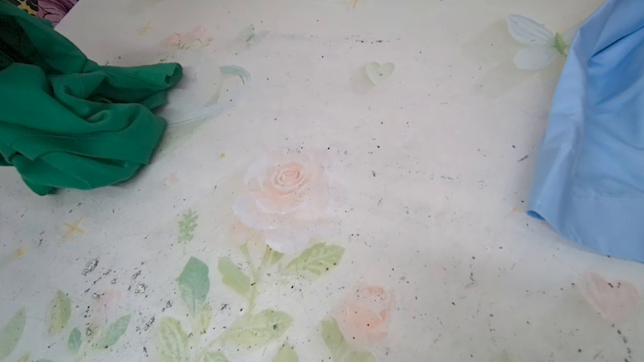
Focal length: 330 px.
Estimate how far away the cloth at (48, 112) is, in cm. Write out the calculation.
Physical size ≈ 14.2 cm
Endpoints: (24, 180), (73, 44)
Size in pixels = √((73 - 24)² + (180 - 44)²) = 145 px
Depth = focal length · physical size / size in pixels = 330 · 14.2 / 145 = 32.3 cm
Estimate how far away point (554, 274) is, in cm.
25.1
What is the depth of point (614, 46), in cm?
30.4
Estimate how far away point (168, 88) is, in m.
0.422
